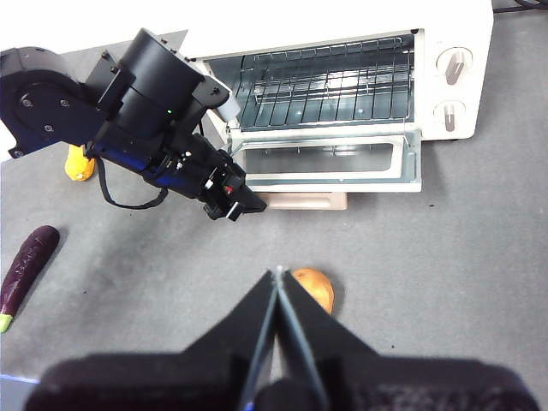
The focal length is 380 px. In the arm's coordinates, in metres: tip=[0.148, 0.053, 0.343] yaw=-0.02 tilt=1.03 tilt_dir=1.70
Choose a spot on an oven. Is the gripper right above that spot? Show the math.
Oven: at (454, 51)
Where the gripper would land: below the picture
Gap right in the picture ~ 0.152 m
Gap up in the picture ~ 0.318 m
Picture right, in the arm's axes = (cos(yaw), sin(yaw)) = (cos(-0.02), sin(-0.02)) = (1.000, -0.020)
Picture up, in the arm's axes = (-sin(yaw), cos(yaw)) = (0.020, 1.000)
Move = gap right * picture right + gap up * picture up = 0.152 * (1.000, -0.020) + 0.318 * (0.020, 1.000) = (0.158, 0.315) m
Goal = tip + move = (0.148, 0.053) + (0.158, 0.315) = (0.306, 0.368) m
Length of the move = sqrt(0.158**2 + 0.315**2) = 0.352 m
Lined up (within 0.02 m)? 0.352 >= 0.02, so no
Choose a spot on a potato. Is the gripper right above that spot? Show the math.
Potato: at (315, 286)
Where the gripper would land: below the picture
Gap right in the picture ~ -0.027 m
Gap up in the picture ~ 0.127 m
Picture right, in the arm's axes = (cos(yaw), sin(yaw)) = (cos(-0.02), sin(-0.02)) = (1.000, -0.020)
Picture up, in the arm's axes = (-sin(yaw), cos(yaw)) = (0.020, 1.000)
Move = gap right * picture right + gap up * picture up = -0.027 * (1.000, -0.020) + 0.127 * (0.020, 1.000) = (-0.024, 0.128) m
Goal = tip + move = (0.148, 0.053) + (-0.024, 0.128) = (0.124, 0.181) m
Length of the move = sqrt((-0.024)**2 + 0.128**2) = 0.130 m
Lined up (within 0.02 m)? 0.130 >= 0.02, so no
